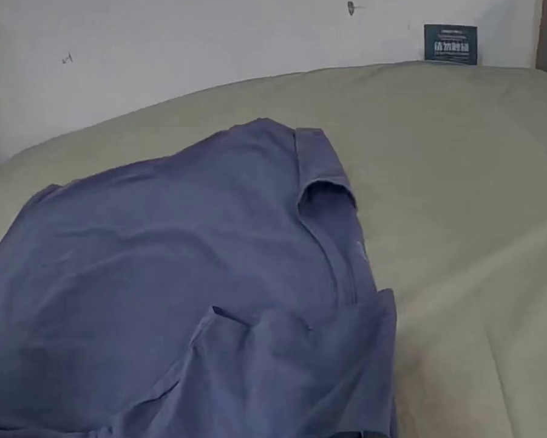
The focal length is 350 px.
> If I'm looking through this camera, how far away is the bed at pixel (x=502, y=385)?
17.2 cm.
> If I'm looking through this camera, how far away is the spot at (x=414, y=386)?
19.2 cm.
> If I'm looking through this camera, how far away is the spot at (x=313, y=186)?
37.8 cm.
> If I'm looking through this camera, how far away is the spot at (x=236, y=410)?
20.6 cm.
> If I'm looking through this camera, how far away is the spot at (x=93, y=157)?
75.3 cm.
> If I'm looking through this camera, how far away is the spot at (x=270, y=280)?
29.6 cm.
